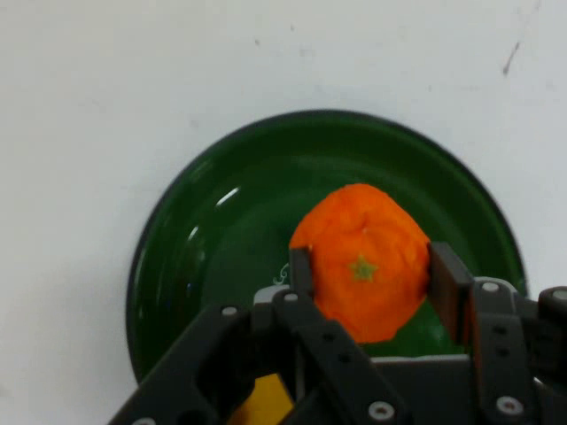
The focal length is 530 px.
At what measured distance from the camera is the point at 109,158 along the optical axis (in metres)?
0.37

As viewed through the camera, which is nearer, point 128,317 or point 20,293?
point 128,317

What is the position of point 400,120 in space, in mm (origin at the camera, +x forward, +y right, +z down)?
(346, 75, -59)

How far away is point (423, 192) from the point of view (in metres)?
0.32

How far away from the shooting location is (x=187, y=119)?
1.208 feet

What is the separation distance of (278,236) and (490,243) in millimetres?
125

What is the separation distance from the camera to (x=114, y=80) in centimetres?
38.1

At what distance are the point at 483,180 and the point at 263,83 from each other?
0.16 m

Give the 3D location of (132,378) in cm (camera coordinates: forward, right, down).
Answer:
(34.2, -9.6, 10.6)

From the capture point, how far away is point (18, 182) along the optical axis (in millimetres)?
378

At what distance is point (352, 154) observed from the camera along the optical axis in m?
0.33

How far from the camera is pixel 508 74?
0.34 meters

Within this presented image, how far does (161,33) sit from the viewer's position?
38.2cm

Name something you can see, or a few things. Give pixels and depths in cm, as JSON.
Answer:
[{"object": "orange fruit", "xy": [363, 266], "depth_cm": 18.7}]

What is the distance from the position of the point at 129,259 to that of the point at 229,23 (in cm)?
17.7

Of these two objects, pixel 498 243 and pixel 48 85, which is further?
pixel 48 85

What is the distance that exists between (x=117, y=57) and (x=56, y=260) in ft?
0.49

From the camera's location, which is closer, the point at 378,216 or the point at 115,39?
the point at 378,216
